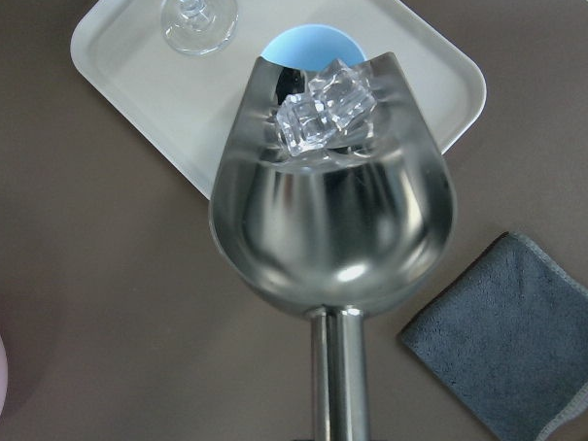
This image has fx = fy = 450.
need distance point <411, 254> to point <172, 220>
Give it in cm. 27 centimeters
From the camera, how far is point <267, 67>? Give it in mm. 233 millimeters
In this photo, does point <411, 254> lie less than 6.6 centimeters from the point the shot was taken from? No
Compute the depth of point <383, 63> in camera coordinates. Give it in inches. 9 inches
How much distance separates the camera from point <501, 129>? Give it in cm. 35 centimeters
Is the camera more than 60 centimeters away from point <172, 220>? No
